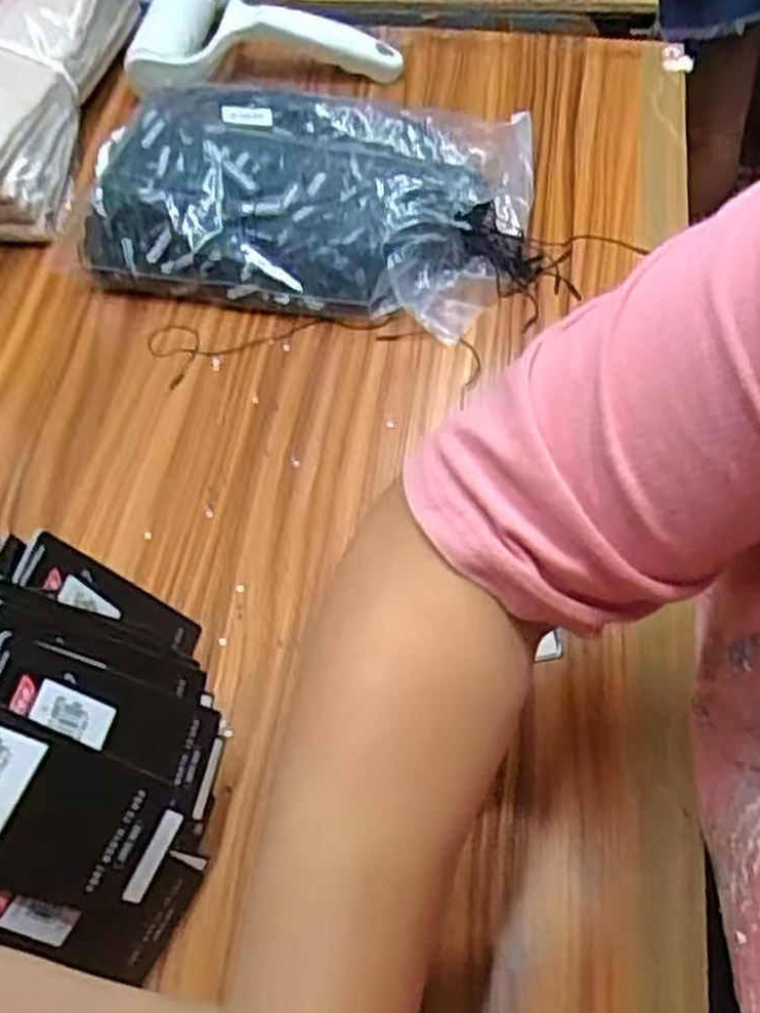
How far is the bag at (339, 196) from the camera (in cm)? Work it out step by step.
Edge pixels: (86, 205), (538, 259)
Real size ≈ 29.6 cm
Size in the image = sqrt((538 - 86)^2 + (259 - 205)^2) = 455 px
Focal length ≈ 810 px
Distance from the camera = focal length * real size / size in the image = 810 * 29.6 / 455 = 52.7 cm
